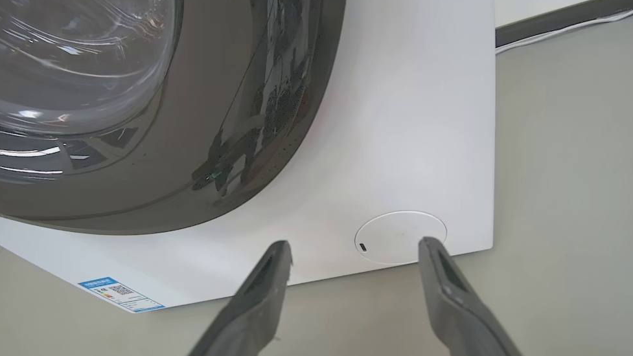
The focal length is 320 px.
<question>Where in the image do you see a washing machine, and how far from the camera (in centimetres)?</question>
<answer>[389, 123], 26.9 cm</answer>
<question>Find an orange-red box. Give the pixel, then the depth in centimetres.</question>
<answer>orange-red box not found</answer>
